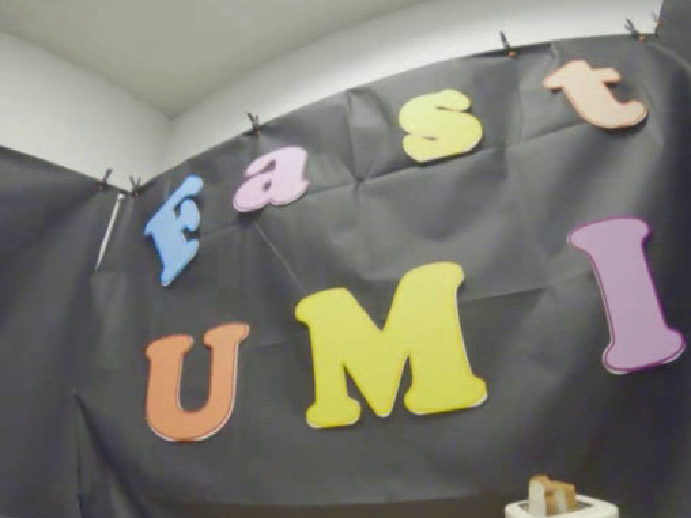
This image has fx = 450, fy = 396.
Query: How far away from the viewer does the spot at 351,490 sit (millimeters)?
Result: 698 mm.
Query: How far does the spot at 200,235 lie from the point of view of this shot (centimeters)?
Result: 126.9 cm.
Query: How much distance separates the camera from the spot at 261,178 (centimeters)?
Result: 127.4 cm.
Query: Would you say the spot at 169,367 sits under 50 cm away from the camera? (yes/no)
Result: No.
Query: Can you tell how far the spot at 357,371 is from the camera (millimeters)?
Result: 816 mm.
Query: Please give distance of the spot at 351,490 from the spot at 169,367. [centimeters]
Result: 60.6 cm.
